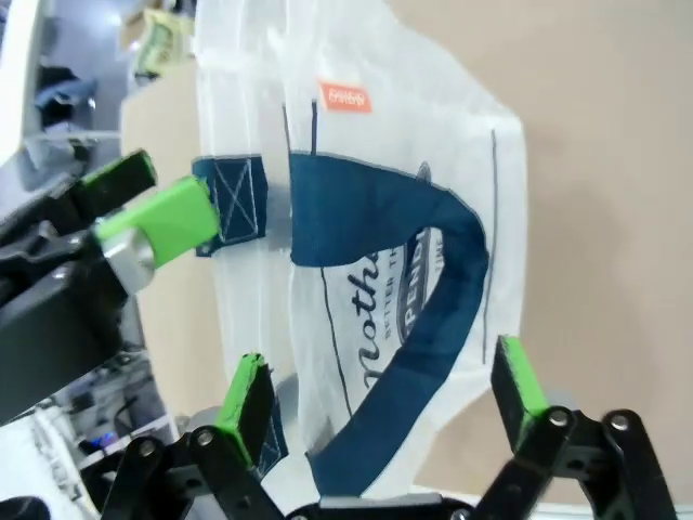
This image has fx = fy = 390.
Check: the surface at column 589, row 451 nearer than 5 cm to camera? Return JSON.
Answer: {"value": false}
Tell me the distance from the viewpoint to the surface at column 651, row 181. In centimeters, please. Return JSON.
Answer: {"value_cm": 26.2}
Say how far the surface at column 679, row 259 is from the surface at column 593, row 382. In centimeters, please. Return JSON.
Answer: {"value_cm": 13.9}
